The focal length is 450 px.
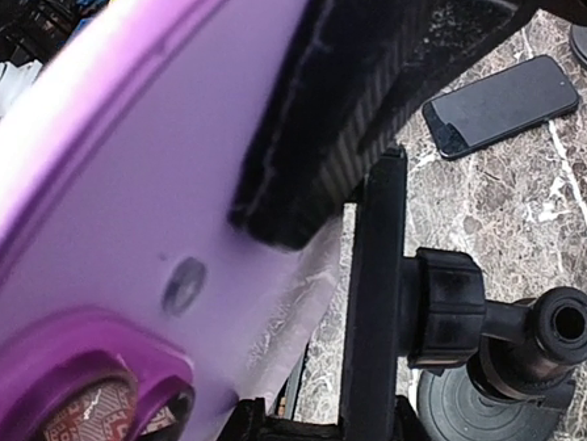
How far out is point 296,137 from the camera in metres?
0.043

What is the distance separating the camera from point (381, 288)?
87 millimetres

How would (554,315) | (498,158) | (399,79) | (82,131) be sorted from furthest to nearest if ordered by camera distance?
(498,158), (554,315), (399,79), (82,131)

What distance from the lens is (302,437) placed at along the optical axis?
0.075 meters

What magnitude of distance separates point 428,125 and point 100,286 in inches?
16.24

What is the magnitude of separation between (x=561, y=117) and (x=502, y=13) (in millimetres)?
356

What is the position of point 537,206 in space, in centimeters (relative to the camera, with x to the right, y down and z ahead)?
(20.3, -0.9, 33.8)

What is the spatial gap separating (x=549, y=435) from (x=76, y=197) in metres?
0.349

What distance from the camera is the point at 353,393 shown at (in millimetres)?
78

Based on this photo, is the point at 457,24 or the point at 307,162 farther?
the point at 457,24

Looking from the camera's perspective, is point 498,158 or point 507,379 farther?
point 498,158

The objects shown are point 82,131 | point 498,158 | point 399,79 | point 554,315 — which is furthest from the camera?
point 498,158

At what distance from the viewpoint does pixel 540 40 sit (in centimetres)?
39.1

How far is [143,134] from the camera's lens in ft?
0.104

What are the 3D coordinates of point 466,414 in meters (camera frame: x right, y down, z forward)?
(0.128, 0.148, 0.302)

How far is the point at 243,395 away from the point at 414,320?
0.038m

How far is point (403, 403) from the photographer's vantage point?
0.290 ft

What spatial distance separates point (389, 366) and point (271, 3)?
0.219 feet

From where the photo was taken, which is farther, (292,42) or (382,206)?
(382,206)

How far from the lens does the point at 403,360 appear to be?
0.344 meters

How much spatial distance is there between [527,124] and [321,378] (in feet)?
0.947

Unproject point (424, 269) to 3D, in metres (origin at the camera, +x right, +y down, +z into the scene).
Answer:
(0.027, 0.010, 0.090)

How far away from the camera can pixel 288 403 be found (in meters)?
0.372
